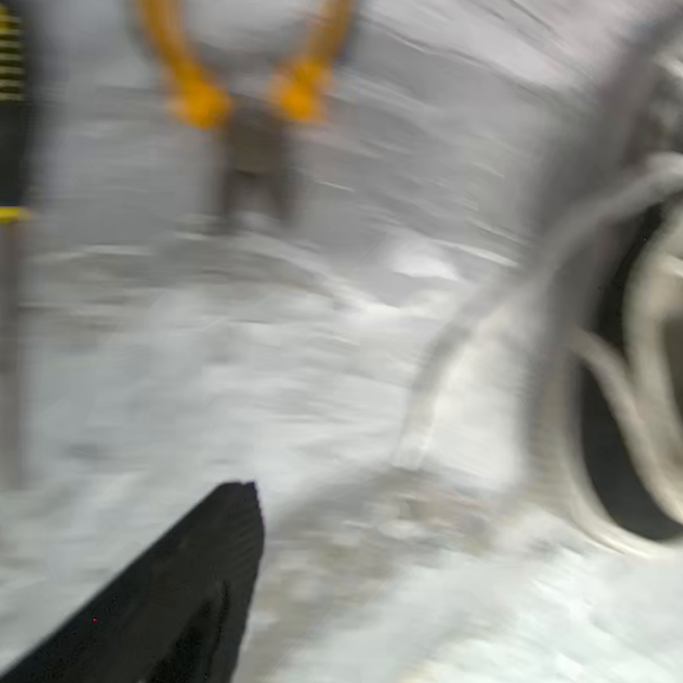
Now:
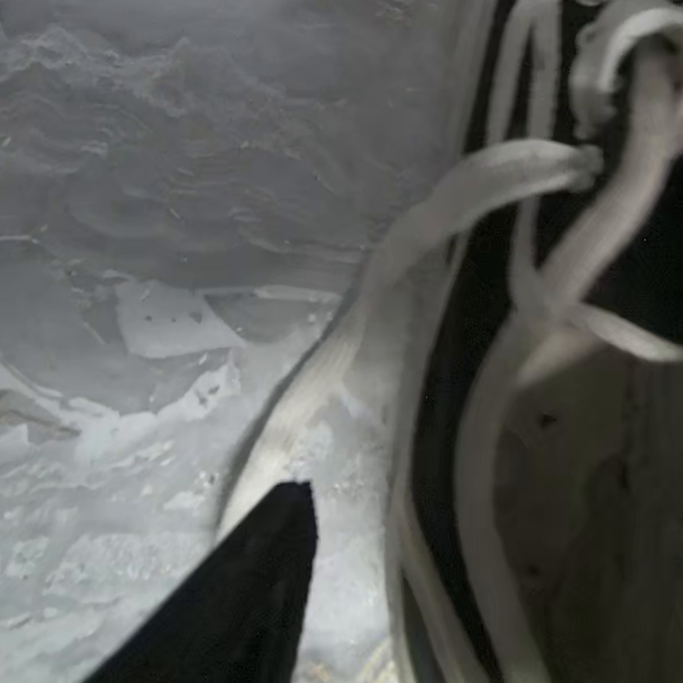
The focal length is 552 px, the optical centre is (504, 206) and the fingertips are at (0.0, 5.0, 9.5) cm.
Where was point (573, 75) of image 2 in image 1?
out of view
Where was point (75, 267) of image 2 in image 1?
[370, 211]
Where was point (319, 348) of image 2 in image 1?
[500, 289]
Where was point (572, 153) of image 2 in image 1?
out of view
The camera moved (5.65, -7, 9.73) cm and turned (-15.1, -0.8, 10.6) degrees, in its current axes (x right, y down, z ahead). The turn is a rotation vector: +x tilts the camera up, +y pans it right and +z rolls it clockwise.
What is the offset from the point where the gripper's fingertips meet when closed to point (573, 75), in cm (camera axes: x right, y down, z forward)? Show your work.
Same point in image 1: out of view, so can't triangulate
Estimated depth ≈ 11.9 cm
Right of the camera ≈ 1.5 cm
Down from the camera ≈ -2.6 cm
From the fingertips = (right, down, depth) - fingertips = (1.5, -2.6, 11.9) - (0.0, 5.0, 9.5) = (1.5, -7.6, 2.4) cm
Between the fingers? no
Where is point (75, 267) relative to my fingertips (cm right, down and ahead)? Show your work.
Same point in image 1: (370, 211)
Lens distortion: small
Corrected for the turn = (370, 211) rotated by (15.1, 0.8, -10.6) degrees = (364, 88)
Disparity in x = 364 - 75 = 289 px
Pixels from centre = 364 - 504 = -140 px
Depth = (focal length * move right - pixels from centre * move ahead) / disparity = (552 * 5.65 - (-140) * 9.73) / 289 = (3118.8 - (-1362.2)) / 289 = 4481 / 289 = 15.5 cm
Right of the camera = (x - centre x) * depth / focal length = (75 - 504) * 15.5 / 552 = -12.0 cm
Down from the camera = (y - centre y) * depth / focal length = (267 - 206) * 15.5 / 552 = 1.7 cm
From the fingertips = (right, down, depth) - fingertips = (-12.0, 1.7, 15.5) - (0.0, 5.0, 9.5) = (-12.0, -3.3, 6.0) cm
Between the fingers? no
